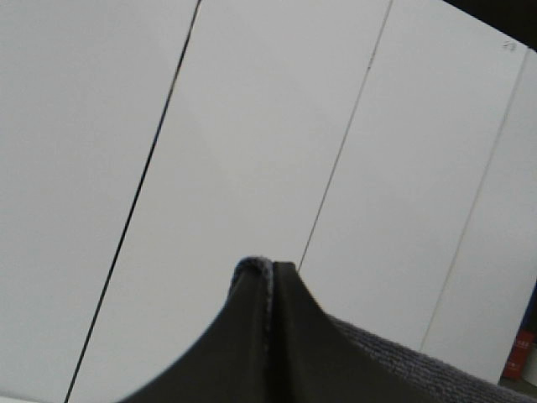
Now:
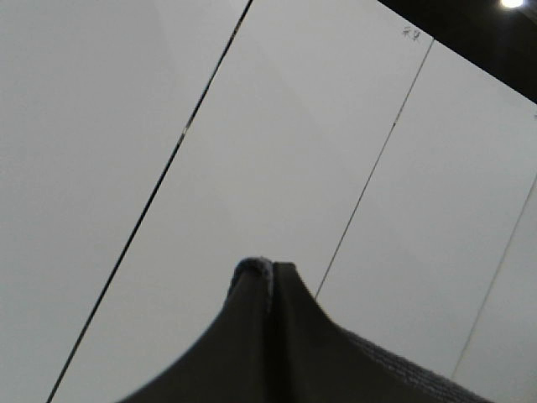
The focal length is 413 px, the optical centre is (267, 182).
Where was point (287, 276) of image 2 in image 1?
on the gripper
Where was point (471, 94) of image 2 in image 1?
[441, 30]
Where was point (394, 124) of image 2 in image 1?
[369, 68]
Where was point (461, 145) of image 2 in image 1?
[433, 82]
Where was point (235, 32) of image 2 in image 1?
out of view
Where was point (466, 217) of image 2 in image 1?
[440, 150]
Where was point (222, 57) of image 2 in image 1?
[196, 20]
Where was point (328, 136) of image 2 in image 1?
[305, 87]
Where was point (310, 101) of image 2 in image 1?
[285, 54]
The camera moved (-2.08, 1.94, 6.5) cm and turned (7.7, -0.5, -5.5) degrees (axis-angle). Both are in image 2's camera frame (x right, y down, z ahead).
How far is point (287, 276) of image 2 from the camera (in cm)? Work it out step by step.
In image 1: it moves with the camera, so can't triangulate
Depth by eye ≈ 10.5 cm
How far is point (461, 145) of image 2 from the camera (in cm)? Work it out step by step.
In image 1: (433, 82)
Lens distortion: small
Without the rotation = (433, 82) rotated by (-7.7, 0.5, 5.5) degrees = (440, 155)
Shift in x = 440 - 461 = -21 px
Pixels from centre = 440 - 267 = 173 px
Depth = (focal length * move right - pixels from centre * move ahead) / shift = (413 * (-2.08) - 173 * 6.5) / (-21) = (-859.04 - 1124.5) / (-21) = -1983.54 / (-21) = 94.5 cm
